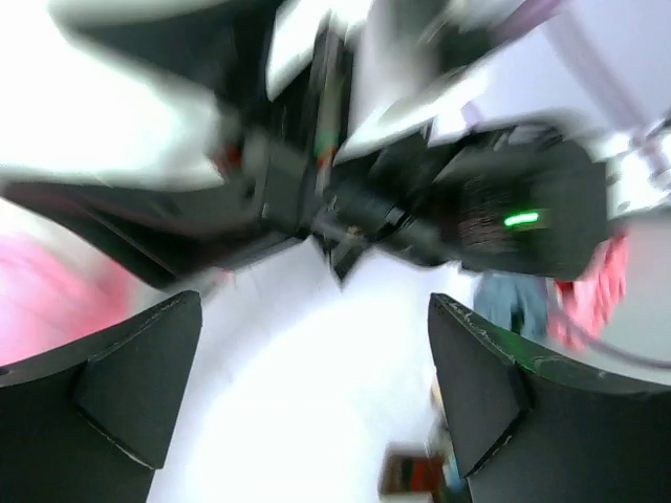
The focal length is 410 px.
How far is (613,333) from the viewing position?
826 mm

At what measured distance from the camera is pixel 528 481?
0.077 meters

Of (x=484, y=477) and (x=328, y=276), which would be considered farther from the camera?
(x=328, y=276)

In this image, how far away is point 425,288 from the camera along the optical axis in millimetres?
700

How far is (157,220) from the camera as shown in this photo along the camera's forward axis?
159mm

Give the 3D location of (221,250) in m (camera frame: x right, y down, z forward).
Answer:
(-0.041, -0.002, 0.160)

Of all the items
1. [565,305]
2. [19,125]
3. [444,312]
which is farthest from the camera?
[565,305]

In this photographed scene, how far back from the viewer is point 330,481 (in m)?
0.561

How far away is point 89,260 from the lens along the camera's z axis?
363 mm

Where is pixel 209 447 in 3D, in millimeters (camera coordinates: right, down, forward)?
(-127, 207, 440)

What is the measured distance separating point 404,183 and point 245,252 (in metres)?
0.083

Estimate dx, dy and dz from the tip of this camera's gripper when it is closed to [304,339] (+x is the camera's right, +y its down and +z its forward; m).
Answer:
(-0.024, 0.090, 0.377)

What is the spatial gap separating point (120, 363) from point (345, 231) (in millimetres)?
129

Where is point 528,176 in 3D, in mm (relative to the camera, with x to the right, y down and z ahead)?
(77, -30, 157)

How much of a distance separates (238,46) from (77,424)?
17.6cm

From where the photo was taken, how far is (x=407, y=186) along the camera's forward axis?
0.193 metres

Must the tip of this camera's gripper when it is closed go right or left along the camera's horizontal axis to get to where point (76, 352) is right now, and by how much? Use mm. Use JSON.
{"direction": "left", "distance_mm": 50}

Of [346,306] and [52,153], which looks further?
[346,306]

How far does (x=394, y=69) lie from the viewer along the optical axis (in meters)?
0.130

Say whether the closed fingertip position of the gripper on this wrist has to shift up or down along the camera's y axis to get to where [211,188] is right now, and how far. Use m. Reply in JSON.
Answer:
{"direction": "up", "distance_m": 0.043}

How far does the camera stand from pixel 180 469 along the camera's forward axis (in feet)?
1.376

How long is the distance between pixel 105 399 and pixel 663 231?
934 mm

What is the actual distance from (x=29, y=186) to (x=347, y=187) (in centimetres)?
13.3

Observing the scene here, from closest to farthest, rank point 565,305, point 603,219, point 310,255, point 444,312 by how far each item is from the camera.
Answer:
point 444,312 < point 603,219 < point 310,255 < point 565,305

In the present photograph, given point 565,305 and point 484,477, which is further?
point 565,305

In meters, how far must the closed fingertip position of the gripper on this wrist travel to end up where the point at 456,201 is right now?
0.080

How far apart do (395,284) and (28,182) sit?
1.757 feet
